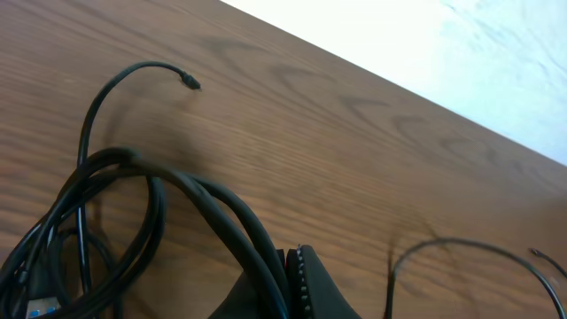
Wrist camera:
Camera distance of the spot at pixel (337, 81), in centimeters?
42.8 cm

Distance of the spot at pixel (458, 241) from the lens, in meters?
0.371 m

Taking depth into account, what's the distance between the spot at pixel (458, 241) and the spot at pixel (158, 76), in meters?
0.407 m

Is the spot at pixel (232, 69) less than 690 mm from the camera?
Yes

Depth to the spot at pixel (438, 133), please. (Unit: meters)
0.493 m

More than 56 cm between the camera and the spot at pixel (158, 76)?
No

